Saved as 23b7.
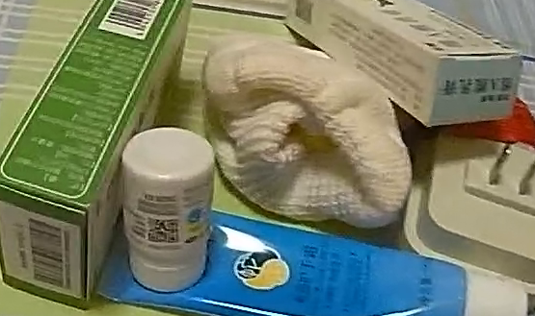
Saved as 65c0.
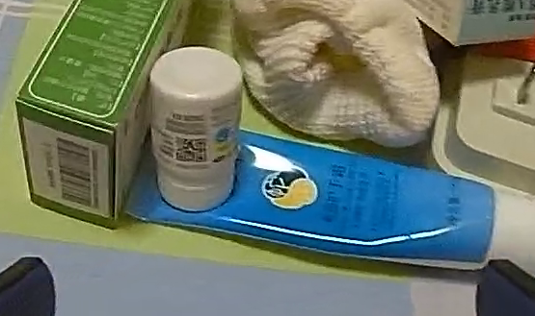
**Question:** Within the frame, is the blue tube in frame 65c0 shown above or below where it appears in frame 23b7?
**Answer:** above

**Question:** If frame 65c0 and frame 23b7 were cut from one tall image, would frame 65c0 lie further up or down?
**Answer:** down

